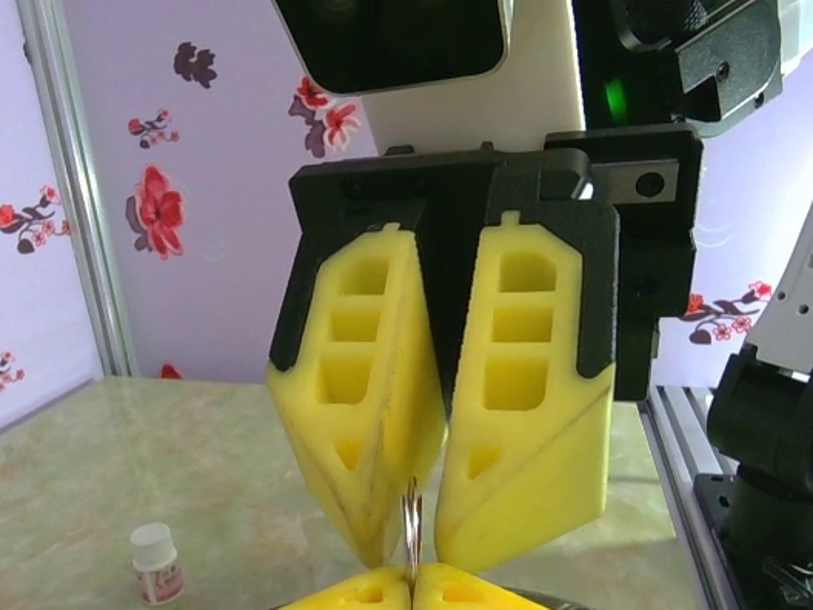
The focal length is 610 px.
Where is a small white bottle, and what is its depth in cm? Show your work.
Pixel: (156, 558)
Edges: (146, 526), (167, 603)
Span in pixels = √((167 − 146)² + (603 − 526)²) = 80 px
Real span ≈ 5.7 cm
Depth = focal length × real span / span in pixels = 610 × 5.7 / 80 = 43.5 cm
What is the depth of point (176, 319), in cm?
85.8
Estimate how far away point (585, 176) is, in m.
0.122
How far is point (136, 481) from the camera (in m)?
0.576
